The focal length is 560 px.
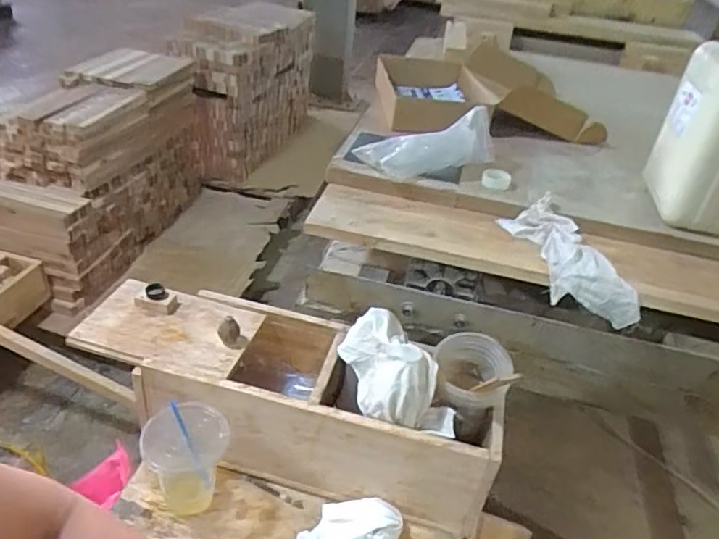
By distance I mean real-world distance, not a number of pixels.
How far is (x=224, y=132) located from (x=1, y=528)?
6.805 ft

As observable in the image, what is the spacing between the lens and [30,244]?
62.05 inches

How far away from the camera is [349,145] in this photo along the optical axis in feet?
3.386

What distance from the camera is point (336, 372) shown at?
0.846m

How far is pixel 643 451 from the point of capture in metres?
1.745

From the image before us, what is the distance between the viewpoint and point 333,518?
802 millimetres

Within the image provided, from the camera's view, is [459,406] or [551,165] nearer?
[459,406]

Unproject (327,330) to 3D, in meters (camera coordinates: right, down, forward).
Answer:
(-0.052, 0.099, 0.906)

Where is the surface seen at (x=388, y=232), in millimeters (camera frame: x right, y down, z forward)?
(44, -58, 869)

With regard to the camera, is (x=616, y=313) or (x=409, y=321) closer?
(x=616, y=313)

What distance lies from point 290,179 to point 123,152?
0.967 m

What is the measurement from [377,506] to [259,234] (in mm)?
1423

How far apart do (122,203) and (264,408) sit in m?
1.171

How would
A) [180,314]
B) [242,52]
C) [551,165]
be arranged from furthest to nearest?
[242,52]
[551,165]
[180,314]

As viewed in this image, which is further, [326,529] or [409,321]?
[409,321]

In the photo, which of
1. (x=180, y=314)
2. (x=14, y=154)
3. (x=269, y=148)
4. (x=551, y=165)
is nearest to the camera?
(x=180, y=314)

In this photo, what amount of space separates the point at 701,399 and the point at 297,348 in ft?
2.115

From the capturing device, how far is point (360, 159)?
96.0cm

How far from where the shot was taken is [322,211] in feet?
2.967

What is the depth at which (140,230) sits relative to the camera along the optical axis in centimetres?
188.7

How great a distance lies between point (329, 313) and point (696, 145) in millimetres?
621

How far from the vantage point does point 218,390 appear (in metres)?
0.779

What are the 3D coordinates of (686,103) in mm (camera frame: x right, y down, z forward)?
(511, -260, 877)
